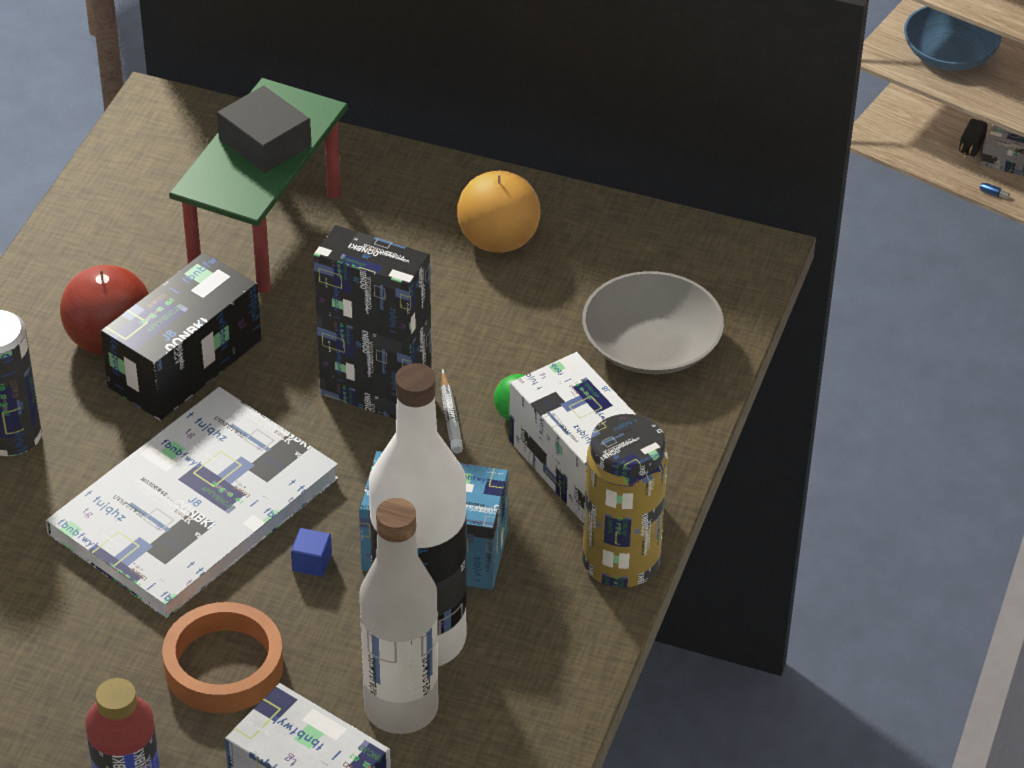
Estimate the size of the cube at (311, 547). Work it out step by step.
Actual size ≈ 3.6 cm
Edge pixels: (307, 573), (315, 531)
Size in pixels = √((315 − 307)² + (573 − 531)²) = 43 px
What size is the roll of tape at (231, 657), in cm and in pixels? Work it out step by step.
Actual size ≈ 9.6 cm
Edge pixels: (163, 657), (282, 657)
Size in pixels = 282 − 163 = 119 px
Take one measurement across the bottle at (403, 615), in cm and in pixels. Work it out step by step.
Actual size ≈ 5.9 cm
Edge pixels: (360, 617), (436, 614)
Size in pixels = √((436 − 360)² + (617 − 614)²) = 76 px
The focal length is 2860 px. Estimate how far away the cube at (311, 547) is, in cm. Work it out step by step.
Distance from the camera = focal length × actual size ÷ size in pixels = 2860 × 3.6 ÷ 43 = 239.4 cm
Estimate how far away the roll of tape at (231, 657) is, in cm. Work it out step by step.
Distance from the camera = focal length × actual size ÷ size in pixels = 2860 × 9.6 ÷ 119 = 230.7 cm
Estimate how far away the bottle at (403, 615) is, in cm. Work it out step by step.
Distance from the camera = focal length × actual size ÷ size in pixels = 2860 × 5.9 ÷ 76 = 222.0 cm
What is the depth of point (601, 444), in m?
2.31
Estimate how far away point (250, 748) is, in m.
2.20
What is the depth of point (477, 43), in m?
2.75
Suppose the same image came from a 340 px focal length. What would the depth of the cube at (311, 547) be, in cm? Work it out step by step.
Distance from the camera = focal length × actual size ÷ size in pixels = 340 × 3.6 ÷ 43 = 28.5 cm
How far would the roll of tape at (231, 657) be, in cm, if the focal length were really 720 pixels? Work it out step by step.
Distance from the camera = focal length × actual size ÷ size in pixels = 720 × 9.6 ÷ 119 = 58.1 cm
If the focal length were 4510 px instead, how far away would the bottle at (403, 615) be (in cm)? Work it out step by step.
Distance from the camera = focal length × actual size ÷ size in pixels = 4510 × 5.9 ÷ 76 = 350.1 cm
